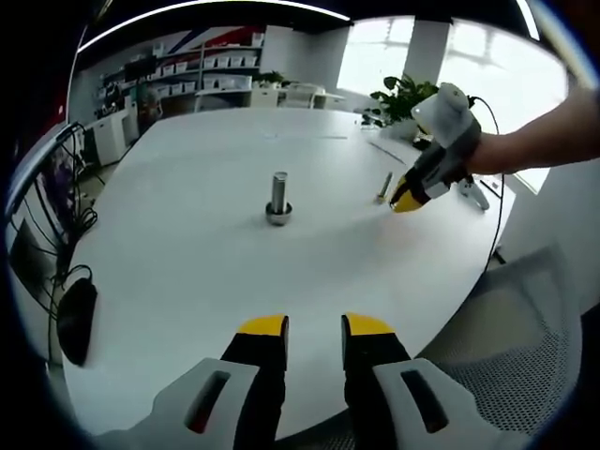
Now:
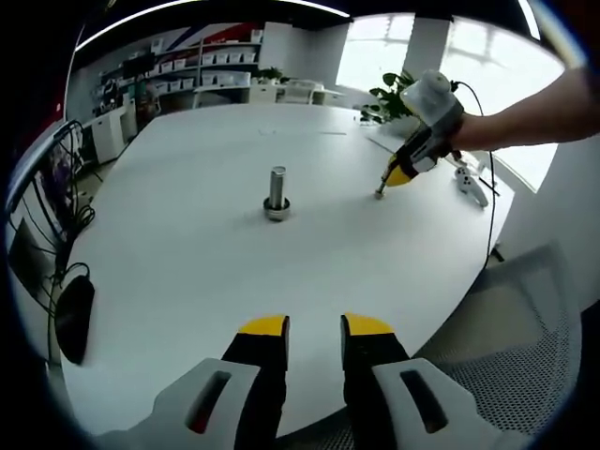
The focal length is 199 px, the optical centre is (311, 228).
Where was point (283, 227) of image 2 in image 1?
[285, 231]
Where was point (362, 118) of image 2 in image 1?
[363, 122]
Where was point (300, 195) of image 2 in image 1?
[301, 199]
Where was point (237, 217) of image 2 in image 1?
[239, 222]
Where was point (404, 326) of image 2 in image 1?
[405, 330]
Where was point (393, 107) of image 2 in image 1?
[393, 110]
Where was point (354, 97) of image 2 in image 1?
[355, 101]
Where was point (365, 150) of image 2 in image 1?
[366, 154]
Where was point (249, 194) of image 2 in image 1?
[251, 198]
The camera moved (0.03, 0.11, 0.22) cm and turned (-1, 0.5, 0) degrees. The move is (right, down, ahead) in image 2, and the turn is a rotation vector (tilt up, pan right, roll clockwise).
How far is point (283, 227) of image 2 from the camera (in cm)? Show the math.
In image 1: (285, 231)
Lens distortion: small
Corrected for the turn = (285, 231) rotated by (1, -0.5, 0) degrees = (283, 228)
Shift in y = 228 - 227 = 1 px, too small to triangulate
Estimated depth: about 25.7 cm
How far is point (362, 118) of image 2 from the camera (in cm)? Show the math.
In image 1: (363, 122)
Lens distortion: too large to triangulate
Estimated depth: about 76.5 cm
